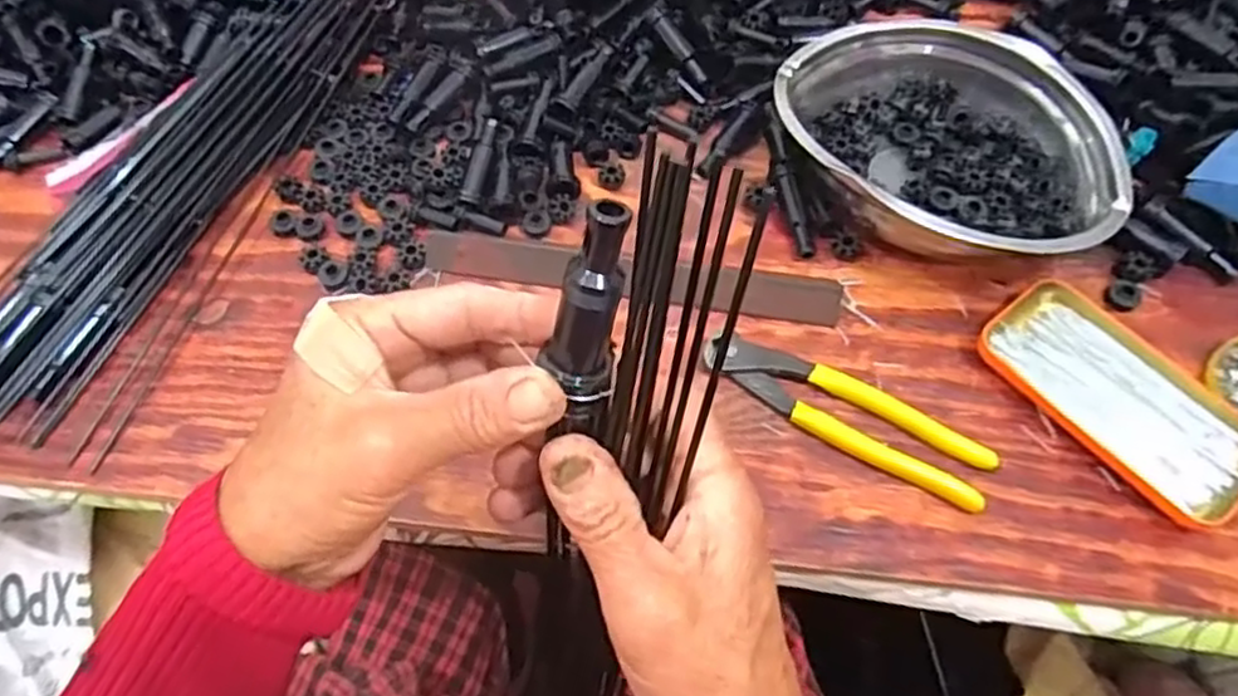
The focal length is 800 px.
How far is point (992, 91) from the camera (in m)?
0.51
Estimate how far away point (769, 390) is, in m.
0.46
